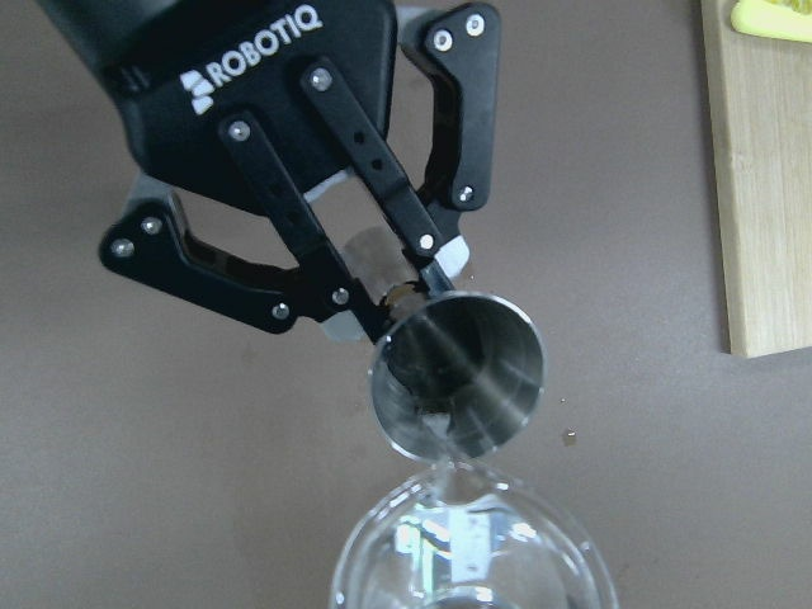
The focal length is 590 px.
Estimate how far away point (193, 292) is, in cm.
17.2
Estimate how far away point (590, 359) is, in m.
0.43
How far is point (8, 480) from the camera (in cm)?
37.2
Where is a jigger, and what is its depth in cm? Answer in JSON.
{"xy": [458, 367], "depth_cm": 17.8}
